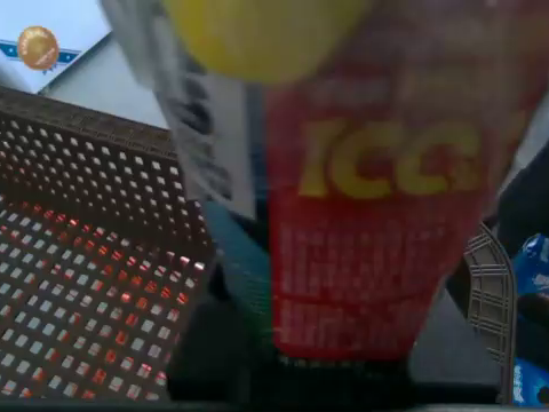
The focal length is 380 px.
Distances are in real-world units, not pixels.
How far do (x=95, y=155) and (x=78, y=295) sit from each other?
81 mm

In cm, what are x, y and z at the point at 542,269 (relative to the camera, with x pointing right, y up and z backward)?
(30.2, -7.2, -41.2)

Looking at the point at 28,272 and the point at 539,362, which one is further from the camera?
the point at 539,362

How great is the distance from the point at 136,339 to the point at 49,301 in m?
0.056

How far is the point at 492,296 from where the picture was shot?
0.441ft

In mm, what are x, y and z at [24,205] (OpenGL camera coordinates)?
(-157, 0, -237)

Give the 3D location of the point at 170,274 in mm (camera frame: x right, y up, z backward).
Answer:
(-58, -38, -212)

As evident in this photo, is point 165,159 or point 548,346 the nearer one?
point 165,159

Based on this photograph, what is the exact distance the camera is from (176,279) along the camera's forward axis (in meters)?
0.211

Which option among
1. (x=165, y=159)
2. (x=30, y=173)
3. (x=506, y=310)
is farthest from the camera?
(x=30, y=173)

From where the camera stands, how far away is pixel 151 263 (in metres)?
0.215

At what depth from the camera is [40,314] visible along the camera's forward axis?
203 mm

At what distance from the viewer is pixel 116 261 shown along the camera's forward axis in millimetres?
216

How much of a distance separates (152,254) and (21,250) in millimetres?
79

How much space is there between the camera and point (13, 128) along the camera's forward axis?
0.190 m

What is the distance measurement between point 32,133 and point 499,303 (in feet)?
0.724

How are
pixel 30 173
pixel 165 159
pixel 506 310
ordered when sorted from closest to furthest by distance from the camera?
pixel 506 310 → pixel 165 159 → pixel 30 173

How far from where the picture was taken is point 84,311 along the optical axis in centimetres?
20.3

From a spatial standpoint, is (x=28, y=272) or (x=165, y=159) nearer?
(x=165, y=159)

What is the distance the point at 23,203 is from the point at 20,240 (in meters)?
0.027

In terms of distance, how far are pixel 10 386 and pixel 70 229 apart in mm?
87

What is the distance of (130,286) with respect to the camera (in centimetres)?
20.9

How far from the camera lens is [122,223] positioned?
21.6 cm
